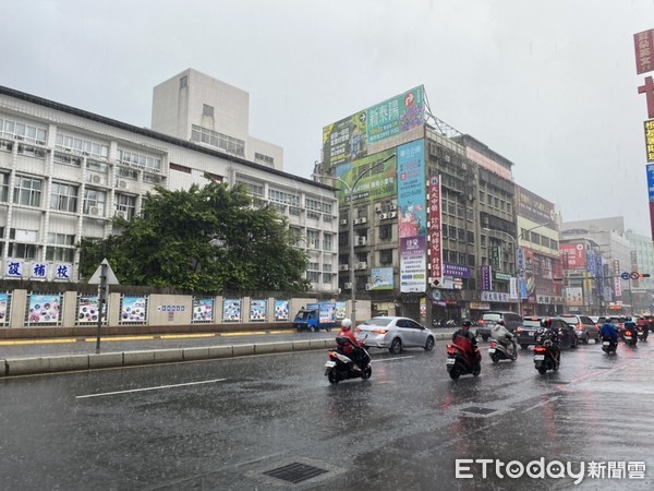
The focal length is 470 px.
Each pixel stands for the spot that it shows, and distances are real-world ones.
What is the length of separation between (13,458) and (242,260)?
3100 cm

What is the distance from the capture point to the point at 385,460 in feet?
16.2

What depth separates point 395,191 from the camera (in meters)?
54.4

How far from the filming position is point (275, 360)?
15.2 meters

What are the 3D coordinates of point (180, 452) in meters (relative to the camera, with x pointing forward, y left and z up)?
(5.20, 1.61, -2.27)

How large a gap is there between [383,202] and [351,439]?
5094 centimetres

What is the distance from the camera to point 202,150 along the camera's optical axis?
44750 mm

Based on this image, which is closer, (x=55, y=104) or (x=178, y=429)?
(x=178, y=429)

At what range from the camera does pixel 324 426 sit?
6.47 meters

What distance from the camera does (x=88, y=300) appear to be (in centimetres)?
2581

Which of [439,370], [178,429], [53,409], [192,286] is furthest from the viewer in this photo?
[192,286]

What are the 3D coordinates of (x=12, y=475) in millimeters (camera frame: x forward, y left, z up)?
(4438, 2948, -2151)

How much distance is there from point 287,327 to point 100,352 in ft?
71.5

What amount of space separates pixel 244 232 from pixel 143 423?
96.9 feet

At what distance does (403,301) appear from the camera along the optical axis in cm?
5216

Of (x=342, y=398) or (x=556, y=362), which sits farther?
(x=556, y=362)

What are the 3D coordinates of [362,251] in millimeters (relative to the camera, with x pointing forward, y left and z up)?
(57875, -4331, -733)

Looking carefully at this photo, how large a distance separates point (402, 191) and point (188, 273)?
2964cm

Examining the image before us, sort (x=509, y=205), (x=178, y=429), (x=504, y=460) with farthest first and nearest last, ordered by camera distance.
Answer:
(x=509, y=205)
(x=178, y=429)
(x=504, y=460)

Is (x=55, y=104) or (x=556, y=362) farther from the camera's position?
(x=55, y=104)

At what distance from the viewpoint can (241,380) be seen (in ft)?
35.2

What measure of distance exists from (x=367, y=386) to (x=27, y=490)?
6941 mm

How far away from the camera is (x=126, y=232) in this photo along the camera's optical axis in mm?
33250
